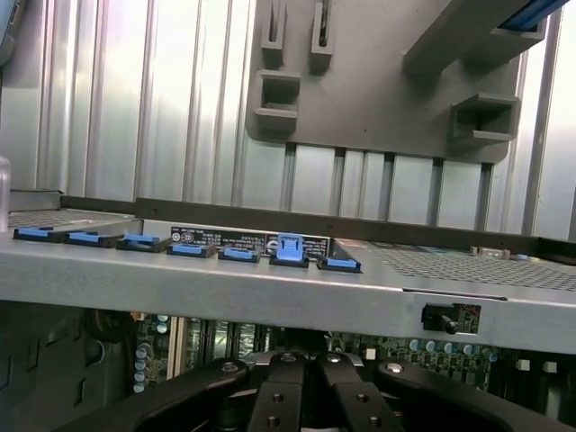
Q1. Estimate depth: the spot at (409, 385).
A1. That's 0.091 m.

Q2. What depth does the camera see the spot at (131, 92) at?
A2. Around 0.286 m.

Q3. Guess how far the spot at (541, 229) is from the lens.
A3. The depth is 0.291 m.

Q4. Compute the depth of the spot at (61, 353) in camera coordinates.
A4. That's 0.194 m.

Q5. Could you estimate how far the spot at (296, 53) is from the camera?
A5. 0.278 m, roughly.

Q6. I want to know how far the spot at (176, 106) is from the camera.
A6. I'd say 0.287 m.

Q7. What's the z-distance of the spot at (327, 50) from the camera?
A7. Depth: 0.258 m.

